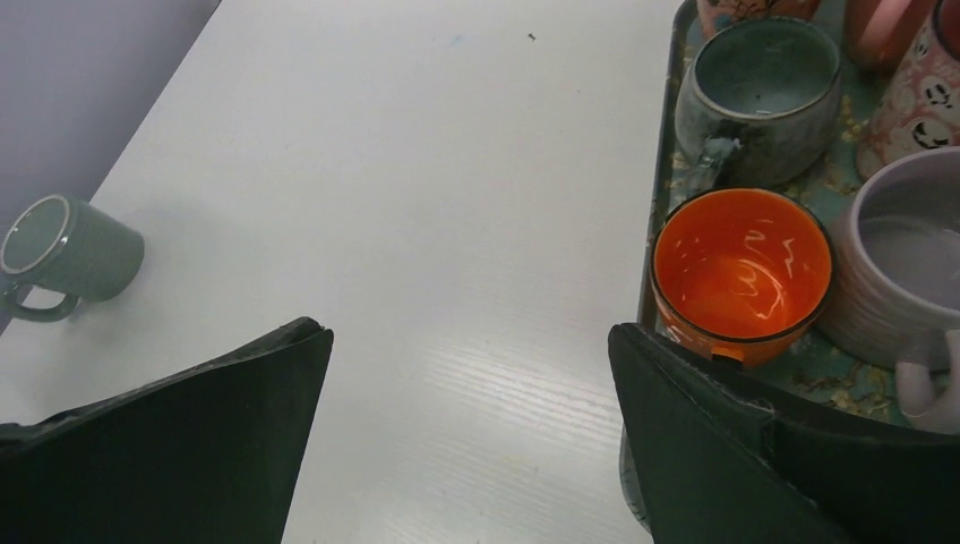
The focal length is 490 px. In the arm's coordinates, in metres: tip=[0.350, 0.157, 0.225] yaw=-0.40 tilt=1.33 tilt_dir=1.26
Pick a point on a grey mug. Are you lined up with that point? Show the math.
Grey mug: pixel (761, 91)
Going straight down, the gripper lands at: (577, 424)
Gap right in the image ≈ 0.142 m
Gap up in the image ≈ 0.185 m
Image right, in the arm's axes = (cos(yaw), sin(yaw)) = (cos(-0.40), sin(-0.40)) = (0.921, -0.389)
Image up, in the arm's axes = (-sin(yaw), cos(yaw)) = (0.389, 0.921)
Move = gap right × image right + gap up × image up = 0.142 × (0.921, -0.389) + 0.185 × (0.389, 0.921) = (0.203, 0.115) m
Target = tip + move = (0.350, 0.157) + (0.203, 0.115) = (0.553, 0.272) m
Length of the move = √(0.203² + 0.115²) = 0.233 m
Lined up (within 0.02 m)? 0.233 ≥ 0.02, so no
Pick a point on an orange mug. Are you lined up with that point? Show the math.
Orange mug: pixel (742, 244)
Going straight down, the gripper lands at: (577, 424)
Gap right in the image ≈ 0.119 m
Gap up in the image ≈ 0.101 m
Image right, in the arm's axes = (cos(yaw), sin(yaw)) = (cos(-0.40), sin(-0.40)) = (0.921, -0.389)
Image up, in the arm's axes = (-sin(yaw), cos(yaw)) = (0.389, 0.921)
Move = gap right × image right + gap up × image up = 0.119 × (0.921, -0.389) + 0.101 × (0.389, 0.921) = (0.149, 0.047) m
Target = tip + move = (0.350, 0.157) + (0.149, 0.047) = (0.499, 0.204) m
Length of the move = √(0.149² + 0.047²) = 0.156 m
Lined up (within 0.02 m)? 0.156 ≥ 0.02, so no
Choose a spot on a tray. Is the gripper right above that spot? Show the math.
Tray: pixel (814, 371)
Going straight down, the gripper lands at: (577, 424)
Gap right in the image ≈ 0.147 m
Gap up in the image ≈ 0.024 m
Image right, in the arm's axes = (cos(yaw), sin(yaw)) = (cos(-0.40), sin(-0.40)) = (0.921, -0.389)
Image up, in the arm's axes = (-sin(yaw), cos(yaw)) = (0.389, 0.921)
Move = gap right × image right + gap up × image up = 0.147 × (0.921, -0.389) + 0.024 × (0.389, 0.921) = (0.145, -0.035) m
Target = tip + move = (0.350, 0.157) + (0.145, -0.035) = (0.495, 0.122) m
Length of the move = √(0.145² + (-0.035)²) = 0.149 m
Lined up (within 0.02 m)? 0.149 ≥ 0.02, so no
